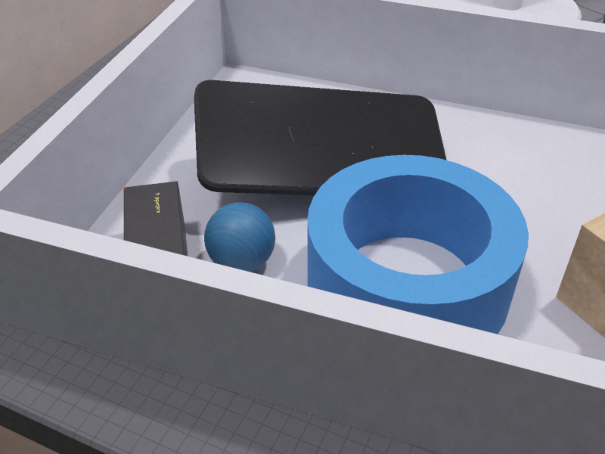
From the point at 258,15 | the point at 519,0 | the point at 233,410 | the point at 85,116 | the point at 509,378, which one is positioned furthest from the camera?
the point at 519,0

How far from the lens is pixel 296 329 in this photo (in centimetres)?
29.8

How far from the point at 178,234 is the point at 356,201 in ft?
0.321

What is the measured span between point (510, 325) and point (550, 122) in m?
0.201

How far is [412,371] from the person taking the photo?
29.1 cm

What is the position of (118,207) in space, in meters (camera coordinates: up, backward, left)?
(0.012, -0.444, 0.116)

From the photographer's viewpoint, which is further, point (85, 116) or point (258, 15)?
point (258, 15)

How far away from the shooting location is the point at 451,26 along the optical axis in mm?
492

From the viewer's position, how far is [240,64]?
0.572 meters

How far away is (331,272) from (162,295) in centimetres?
8.1

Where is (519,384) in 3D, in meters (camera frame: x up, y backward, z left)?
(-0.061, -0.274, -0.084)

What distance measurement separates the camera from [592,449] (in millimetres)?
285

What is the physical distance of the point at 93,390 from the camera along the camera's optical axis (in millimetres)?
349

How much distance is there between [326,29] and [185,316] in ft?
0.945

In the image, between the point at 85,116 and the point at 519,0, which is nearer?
the point at 85,116

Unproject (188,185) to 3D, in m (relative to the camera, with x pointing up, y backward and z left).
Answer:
(0.027, -0.461, 0.074)

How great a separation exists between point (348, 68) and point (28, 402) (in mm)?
332

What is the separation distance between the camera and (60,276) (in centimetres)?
33.1

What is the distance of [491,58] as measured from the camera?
0.498 metres

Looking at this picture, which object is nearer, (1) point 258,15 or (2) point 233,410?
(2) point 233,410

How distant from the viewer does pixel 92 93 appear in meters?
0.409

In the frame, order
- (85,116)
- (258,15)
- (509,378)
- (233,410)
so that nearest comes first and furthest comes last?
1. (509,378)
2. (233,410)
3. (85,116)
4. (258,15)

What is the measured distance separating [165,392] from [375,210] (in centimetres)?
15.3
